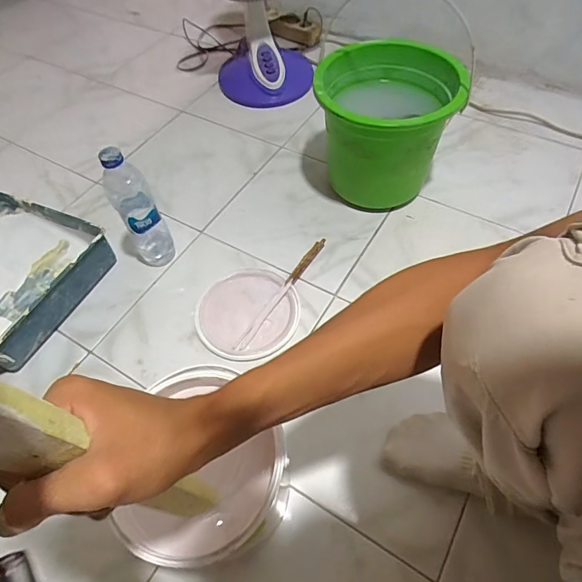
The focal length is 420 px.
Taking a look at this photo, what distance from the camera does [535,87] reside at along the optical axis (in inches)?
42.41

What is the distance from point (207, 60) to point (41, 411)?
4.174ft

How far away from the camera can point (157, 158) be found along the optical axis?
2.978 ft

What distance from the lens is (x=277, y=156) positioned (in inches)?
37.99

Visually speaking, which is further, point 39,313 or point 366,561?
point 39,313

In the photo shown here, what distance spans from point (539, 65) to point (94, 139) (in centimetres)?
113.5

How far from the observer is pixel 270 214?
857 mm

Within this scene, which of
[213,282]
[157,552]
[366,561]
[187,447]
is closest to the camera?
[187,447]

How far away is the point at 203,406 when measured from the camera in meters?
0.262

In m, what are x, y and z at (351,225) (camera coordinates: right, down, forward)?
(0.121, -0.131, 0.829)

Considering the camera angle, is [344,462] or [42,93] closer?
[344,462]

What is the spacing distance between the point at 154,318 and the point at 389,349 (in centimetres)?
53.2

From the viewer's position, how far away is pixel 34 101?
115.1cm

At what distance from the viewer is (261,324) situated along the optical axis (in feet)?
2.307

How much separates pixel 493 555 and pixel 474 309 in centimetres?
46.0

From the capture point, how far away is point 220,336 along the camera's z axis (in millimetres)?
685

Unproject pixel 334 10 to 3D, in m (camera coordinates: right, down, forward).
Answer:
(0.123, -0.795, 1.181)

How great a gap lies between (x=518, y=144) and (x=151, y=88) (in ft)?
3.069

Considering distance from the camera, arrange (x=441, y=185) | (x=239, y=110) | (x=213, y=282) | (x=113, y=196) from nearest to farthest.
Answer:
(x=113, y=196), (x=213, y=282), (x=441, y=185), (x=239, y=110)

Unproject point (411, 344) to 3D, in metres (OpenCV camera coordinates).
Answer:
(0.088, 0.039, 0.306)

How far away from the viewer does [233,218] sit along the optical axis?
0.856 meters

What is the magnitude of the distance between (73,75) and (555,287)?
54.52 inches

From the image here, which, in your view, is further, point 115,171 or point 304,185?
point 304,185
